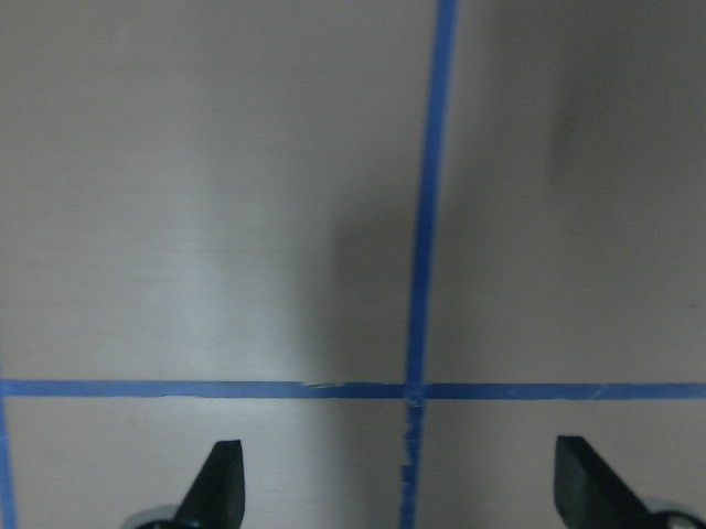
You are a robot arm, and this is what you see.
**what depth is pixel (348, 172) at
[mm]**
269 mm

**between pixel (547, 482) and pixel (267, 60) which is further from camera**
pixel (547, 482)

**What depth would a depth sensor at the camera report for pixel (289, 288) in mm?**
284 mm

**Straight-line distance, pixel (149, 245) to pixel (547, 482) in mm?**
273 mm

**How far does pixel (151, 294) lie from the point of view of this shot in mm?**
284 mm

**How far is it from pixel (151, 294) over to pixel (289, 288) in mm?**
77 mm

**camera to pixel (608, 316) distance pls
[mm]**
289 mm

